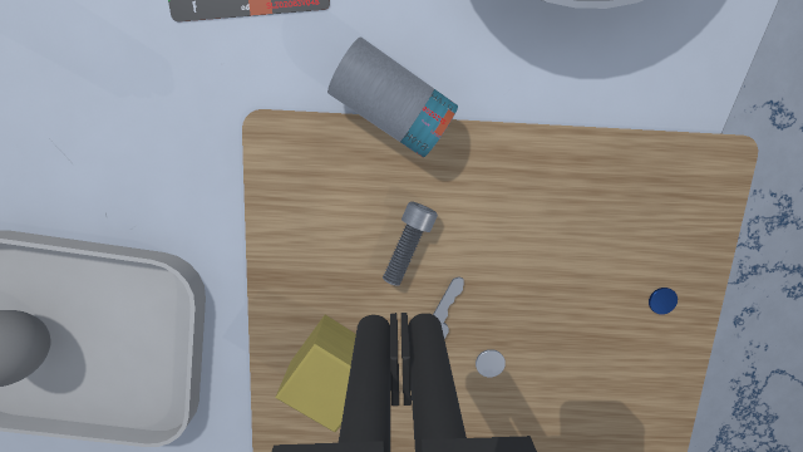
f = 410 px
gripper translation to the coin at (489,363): right 0.061m, down 0.092m, forward 0.116m
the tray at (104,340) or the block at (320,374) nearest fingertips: the block
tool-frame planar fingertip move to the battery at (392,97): left 0.002m, up 0.075m
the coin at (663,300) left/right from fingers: right 0.172m
